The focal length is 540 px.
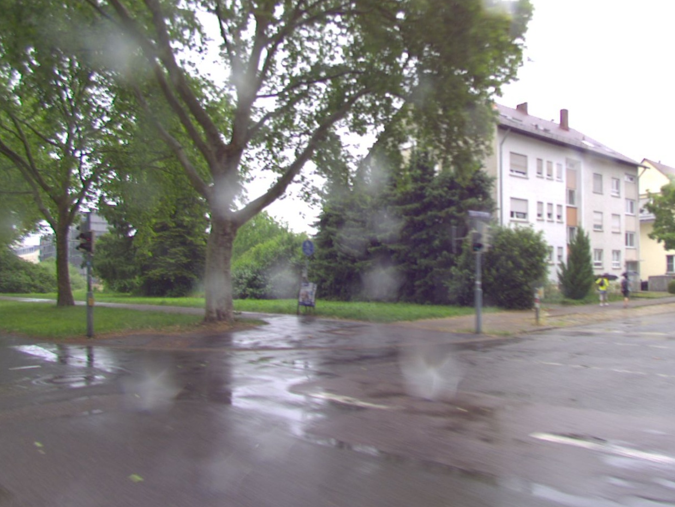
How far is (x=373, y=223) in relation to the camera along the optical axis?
32.4 metres

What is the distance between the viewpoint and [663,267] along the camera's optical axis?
5066cm

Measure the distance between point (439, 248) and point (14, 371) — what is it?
21289 millimetres

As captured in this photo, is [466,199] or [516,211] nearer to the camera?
[466,199]

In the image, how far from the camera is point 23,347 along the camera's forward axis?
14.7m

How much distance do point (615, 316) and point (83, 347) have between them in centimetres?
1992

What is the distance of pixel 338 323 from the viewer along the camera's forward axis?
18743mm

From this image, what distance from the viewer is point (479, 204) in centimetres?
2821

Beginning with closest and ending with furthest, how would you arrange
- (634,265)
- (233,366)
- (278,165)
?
(233,366) < (278,165) < (634,265)

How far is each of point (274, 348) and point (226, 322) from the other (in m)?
3.80

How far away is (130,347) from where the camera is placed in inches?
553

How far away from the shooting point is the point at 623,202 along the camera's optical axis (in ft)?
138

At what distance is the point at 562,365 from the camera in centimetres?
918

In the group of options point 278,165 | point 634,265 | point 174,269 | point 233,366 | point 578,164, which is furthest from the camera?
point 174,269

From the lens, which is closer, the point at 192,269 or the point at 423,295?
the point at 423,295

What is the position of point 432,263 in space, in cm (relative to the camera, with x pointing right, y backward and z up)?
(495, -2791, -52)

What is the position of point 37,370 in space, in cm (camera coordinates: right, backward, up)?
(-539, -1023, -207)

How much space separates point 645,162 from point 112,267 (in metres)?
52.0

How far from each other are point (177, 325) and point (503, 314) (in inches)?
502

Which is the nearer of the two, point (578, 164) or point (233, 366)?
point (233, 366)

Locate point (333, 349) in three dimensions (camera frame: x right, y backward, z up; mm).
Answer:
(-95, -12835, -2218)

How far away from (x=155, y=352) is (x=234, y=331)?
3.23 metres

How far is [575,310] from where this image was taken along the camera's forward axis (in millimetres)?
25533
